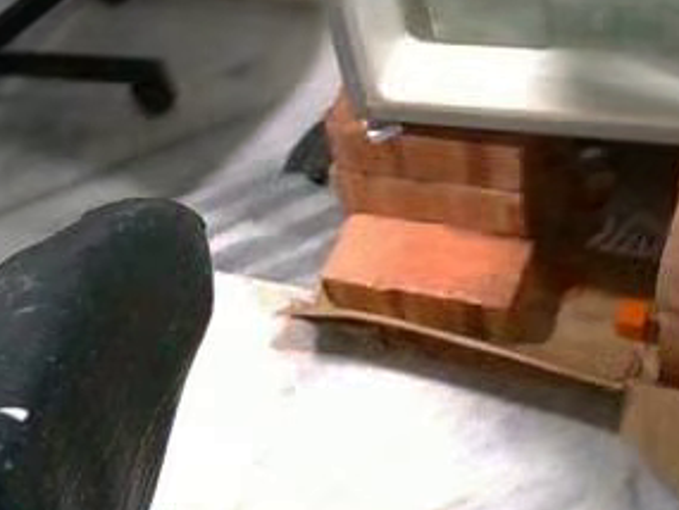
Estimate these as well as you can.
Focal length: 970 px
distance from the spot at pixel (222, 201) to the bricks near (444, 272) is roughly 349 millimeters
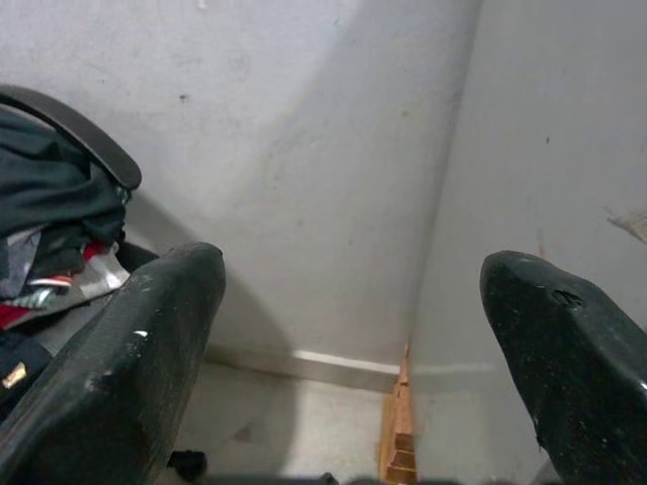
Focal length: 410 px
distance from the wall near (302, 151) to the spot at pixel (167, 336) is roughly 602 millimeters
